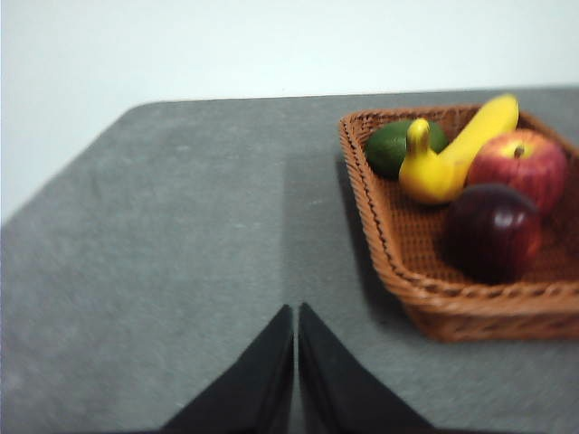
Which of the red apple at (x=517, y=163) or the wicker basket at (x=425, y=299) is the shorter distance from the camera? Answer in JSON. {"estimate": "wicker basket"}
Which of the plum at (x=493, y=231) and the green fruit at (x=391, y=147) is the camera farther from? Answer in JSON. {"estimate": "green fruit"}
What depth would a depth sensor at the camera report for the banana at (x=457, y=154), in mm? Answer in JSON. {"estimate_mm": 358}
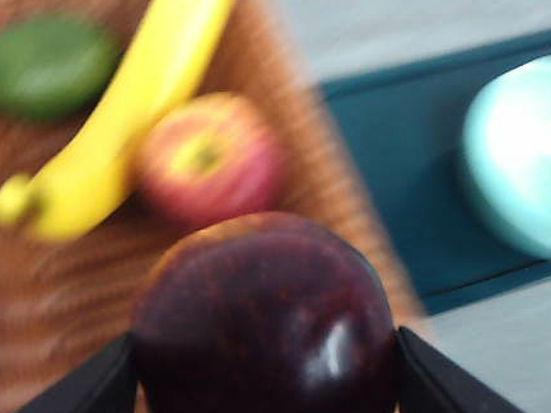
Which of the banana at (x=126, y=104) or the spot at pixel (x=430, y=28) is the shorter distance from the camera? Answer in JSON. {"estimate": "banana at (x=126, y=104)"}
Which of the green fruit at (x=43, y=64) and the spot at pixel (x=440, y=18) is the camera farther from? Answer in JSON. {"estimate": "spot at pixel (x=440, y=18)"}
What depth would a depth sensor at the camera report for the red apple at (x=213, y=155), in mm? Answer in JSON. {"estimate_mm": 272}
